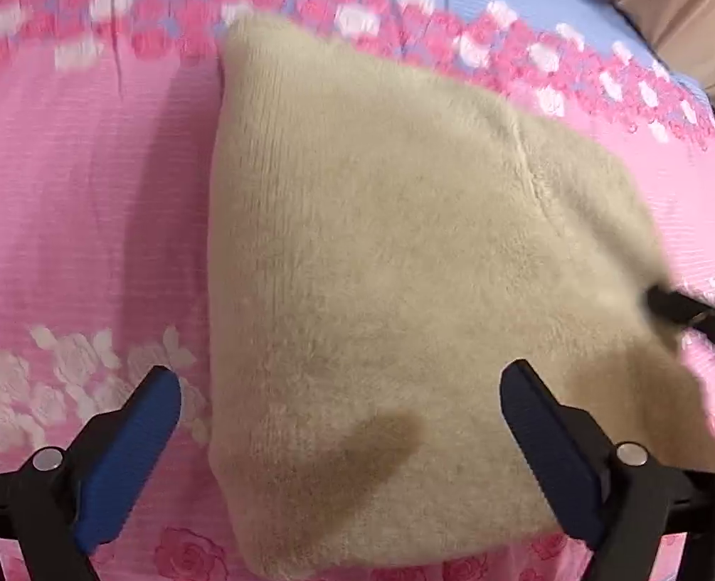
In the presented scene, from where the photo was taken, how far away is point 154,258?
208 mm

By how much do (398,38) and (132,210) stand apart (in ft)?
0.782

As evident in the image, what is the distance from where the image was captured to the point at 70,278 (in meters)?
0.190

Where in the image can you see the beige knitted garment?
(411,279)

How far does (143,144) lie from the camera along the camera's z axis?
0.220m

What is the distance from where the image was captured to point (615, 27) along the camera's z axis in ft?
1.409

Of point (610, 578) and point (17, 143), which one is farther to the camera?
point (17, 143)

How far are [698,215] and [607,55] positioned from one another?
218 millimetres

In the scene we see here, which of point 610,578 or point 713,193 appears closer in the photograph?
point 610,578

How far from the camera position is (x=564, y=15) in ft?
1.291

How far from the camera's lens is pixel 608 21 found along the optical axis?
42.7 cm

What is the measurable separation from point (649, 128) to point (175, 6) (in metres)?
0.501

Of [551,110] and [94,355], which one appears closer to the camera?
[94,355]

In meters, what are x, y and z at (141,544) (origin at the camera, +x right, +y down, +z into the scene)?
(-0.101, 0.126, 0.168)

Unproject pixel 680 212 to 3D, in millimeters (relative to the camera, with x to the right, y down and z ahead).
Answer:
(356, -75, 382)

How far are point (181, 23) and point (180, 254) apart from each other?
6.82 inches

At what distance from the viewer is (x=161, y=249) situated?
21.0 centimetres

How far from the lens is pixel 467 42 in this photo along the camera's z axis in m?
0.329
